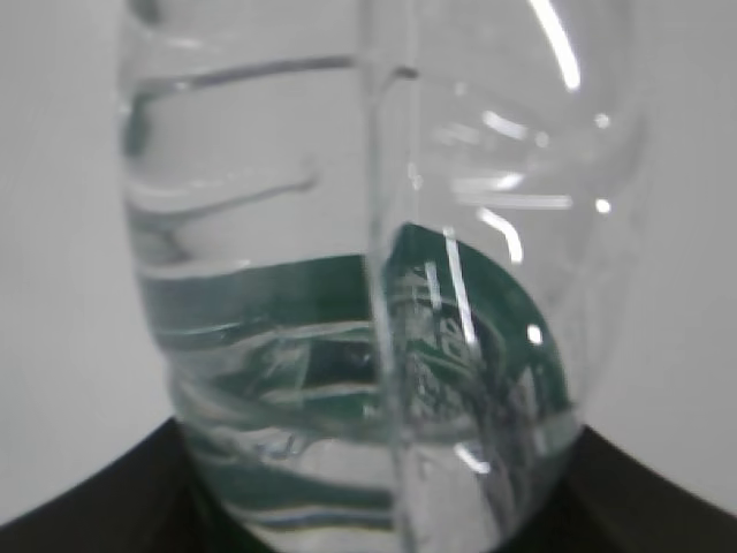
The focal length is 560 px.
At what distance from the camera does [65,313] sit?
11.23 inches

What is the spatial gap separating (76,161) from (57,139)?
0.71 inches

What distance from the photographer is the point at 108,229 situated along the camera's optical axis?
32.7 cm

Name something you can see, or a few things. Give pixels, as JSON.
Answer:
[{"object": "green label", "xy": [347, 312]}]

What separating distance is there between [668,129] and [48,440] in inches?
13.19

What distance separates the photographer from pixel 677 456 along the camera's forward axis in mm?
259

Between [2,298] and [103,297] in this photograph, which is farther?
[103,297]

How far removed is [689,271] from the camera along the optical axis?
0.880ft

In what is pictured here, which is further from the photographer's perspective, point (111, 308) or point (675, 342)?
point (111, 308)

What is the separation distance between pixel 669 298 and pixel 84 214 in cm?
30.0

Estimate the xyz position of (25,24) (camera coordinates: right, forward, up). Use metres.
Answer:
(-0.159, 0.262, 0.106)

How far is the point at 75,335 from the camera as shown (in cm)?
29.3

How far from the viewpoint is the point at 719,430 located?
25.6 cm

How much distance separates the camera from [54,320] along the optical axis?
0.908 ft

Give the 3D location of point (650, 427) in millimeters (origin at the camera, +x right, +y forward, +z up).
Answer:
(130, 265, -80)

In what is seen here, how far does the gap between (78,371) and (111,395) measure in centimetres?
3.6

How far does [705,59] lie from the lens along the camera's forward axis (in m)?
0.269
